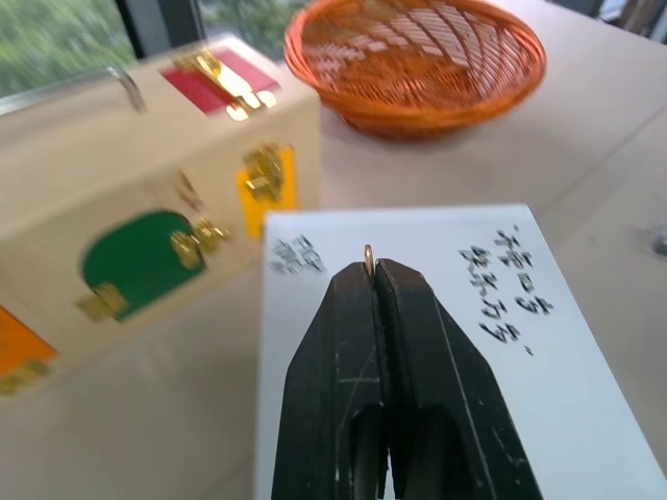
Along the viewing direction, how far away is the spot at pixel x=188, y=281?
0.267 meters.

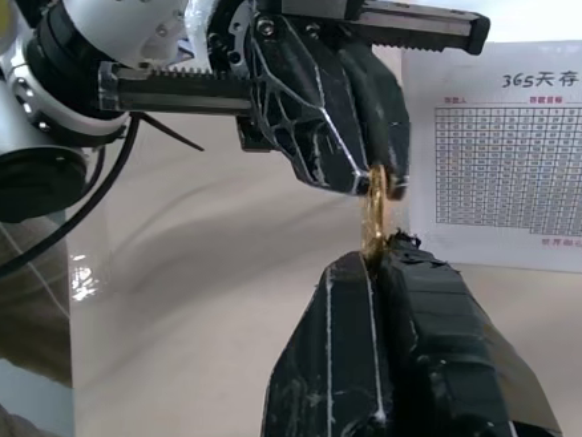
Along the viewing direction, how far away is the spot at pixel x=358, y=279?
0.078 meters.

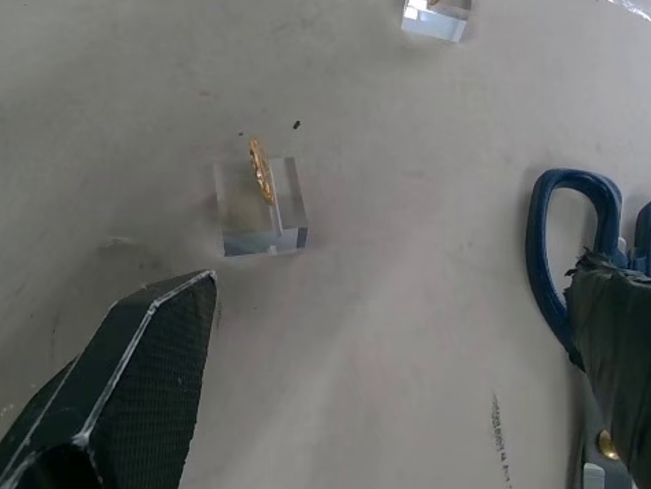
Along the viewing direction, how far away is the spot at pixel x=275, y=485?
0.148 meters.

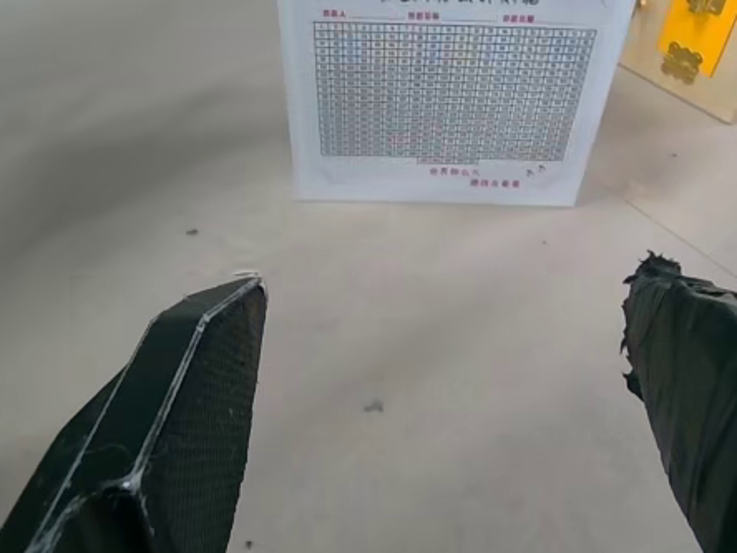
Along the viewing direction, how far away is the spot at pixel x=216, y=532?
0.077 meters.

